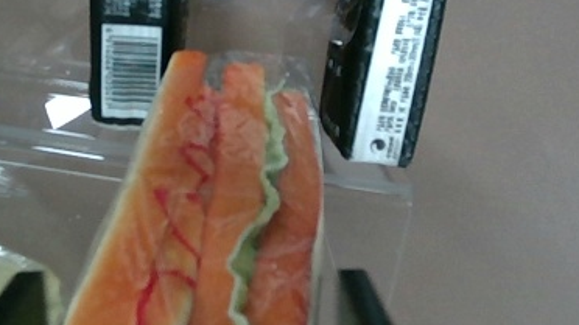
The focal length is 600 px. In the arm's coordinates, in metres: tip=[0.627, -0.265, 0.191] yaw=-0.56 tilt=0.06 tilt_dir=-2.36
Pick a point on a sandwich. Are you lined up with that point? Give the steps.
Sandwich: pixel (196, 282)
Going straight down, the gripper lands at: (196, 284)
Gap right in the image ≈ 0.003 m
Gap up in the image ≈ 0.016 m
Image right, in the arm's axes = (cos(yaw), sin(yaw)) = (cos(-0.56), sin(-0.56)) = (0.847, -0.531)
Image up, in the arm's axes = (-sin(yaw), cos(yaw)) = (0.531, 0.847)
Move = gap right * image right + gap up * image up = 0.003 * (0.847, -0.531) + 0.016 * (0.531, 0.847) = (0.011, 0.012) m
Goal = tip + move = (0.627, -0.265) + (0.011, 0.012) = (0.638, -0.253) m
Distance to move = sqrt(0.011^2 + 0.012^2) = 0.016 m
Lined up (within 0.02 m)? 0.016 < 0.02, so yes
